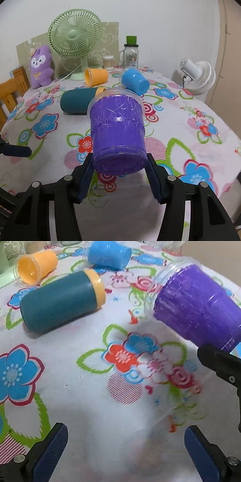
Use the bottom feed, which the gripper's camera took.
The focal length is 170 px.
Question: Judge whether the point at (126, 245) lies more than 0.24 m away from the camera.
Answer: yes

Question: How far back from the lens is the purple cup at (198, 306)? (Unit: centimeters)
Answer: 10.8 cm

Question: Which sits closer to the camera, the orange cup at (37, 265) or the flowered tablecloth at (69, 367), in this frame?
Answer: the flowered tablecloth

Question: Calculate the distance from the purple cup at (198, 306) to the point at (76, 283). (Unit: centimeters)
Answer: 14.9 cm

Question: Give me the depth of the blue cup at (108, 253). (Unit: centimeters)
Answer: 27.2 cm

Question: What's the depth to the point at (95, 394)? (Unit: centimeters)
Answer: 16.7 cm

